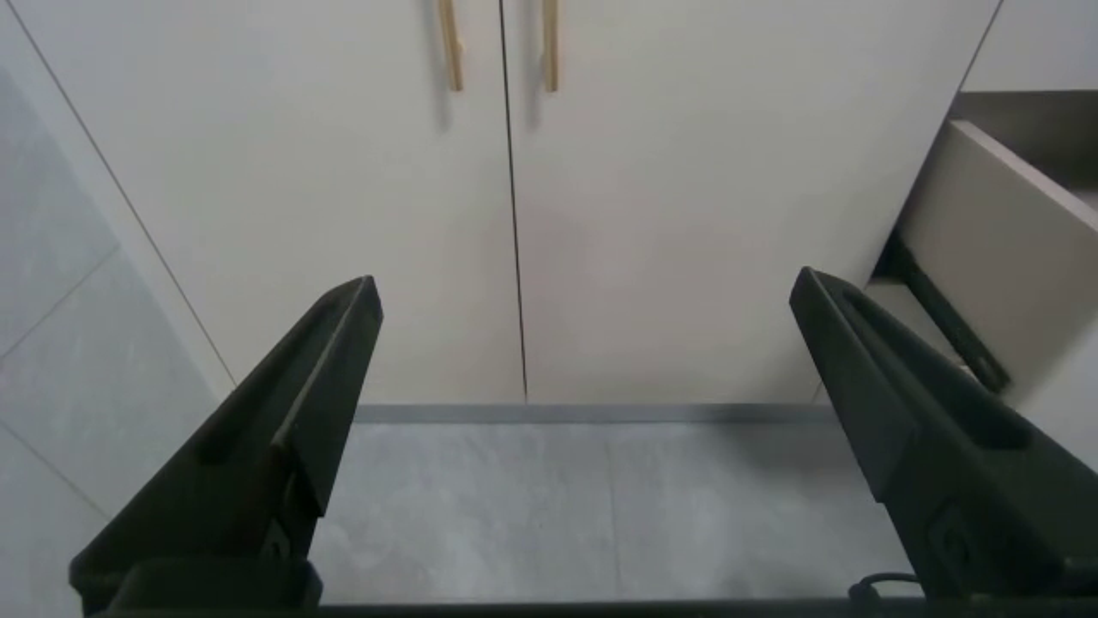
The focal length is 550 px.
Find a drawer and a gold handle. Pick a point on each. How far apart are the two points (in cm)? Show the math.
Drawer: pixel (1001, 215), depth ≈ 45.8 cm
Gold handle: pixel (452, 45), depth ≈ 43.7 cm
Gap in the image plane ≈ 48.4 cm
Depth gap = 45.8 - 43.7 = 2.1 cm
Distance = √(gap in the image plane² + depth gap²) = √(48.4² + 2.1²) = 48.4 cm
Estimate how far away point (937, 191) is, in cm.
53.2
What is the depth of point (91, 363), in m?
0.56
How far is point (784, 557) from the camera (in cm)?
71.3
